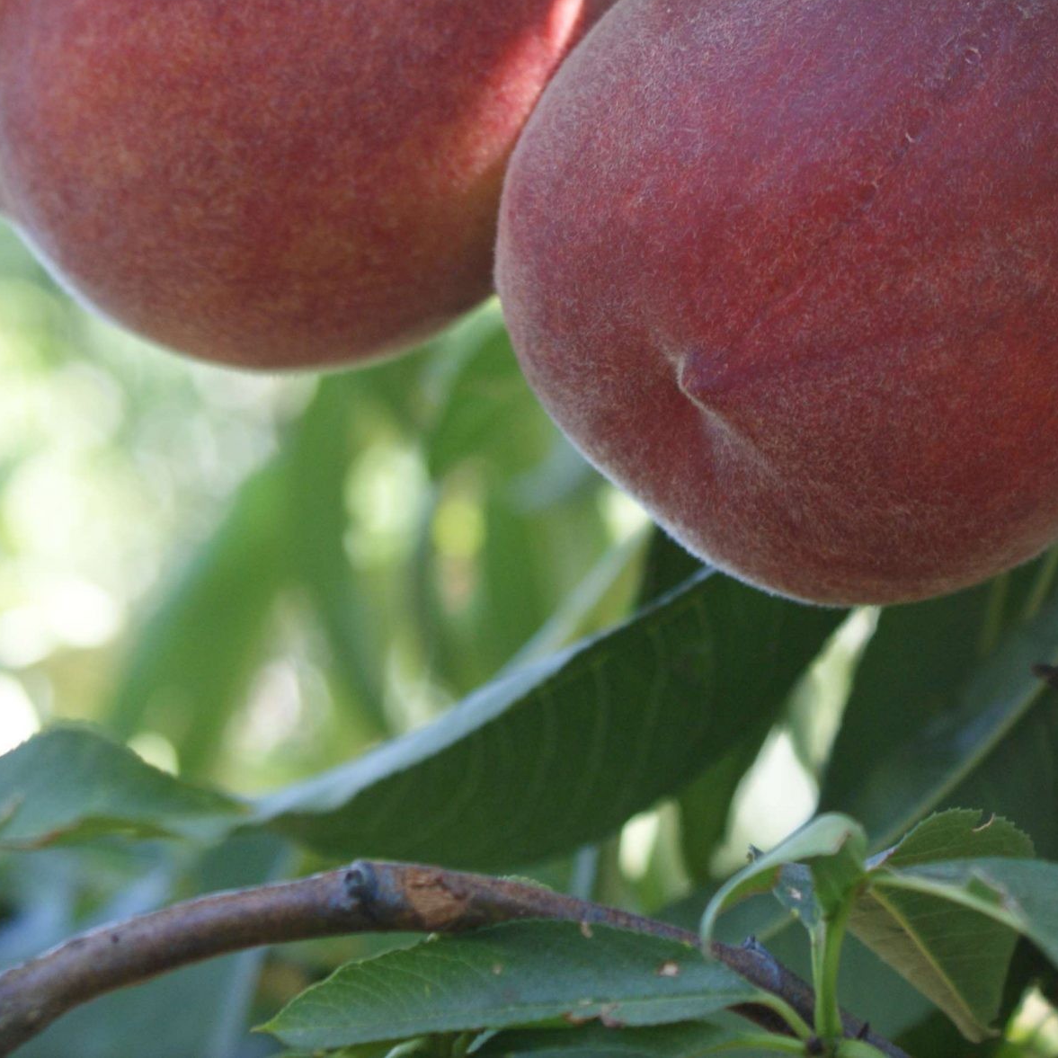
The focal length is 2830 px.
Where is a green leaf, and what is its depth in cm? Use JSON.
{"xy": [568, 737], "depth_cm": 33.0}
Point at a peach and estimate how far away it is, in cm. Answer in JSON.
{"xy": [872, 235], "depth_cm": 25.2}
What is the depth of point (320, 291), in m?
0.304
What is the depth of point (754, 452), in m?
0.263
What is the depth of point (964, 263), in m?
0.251
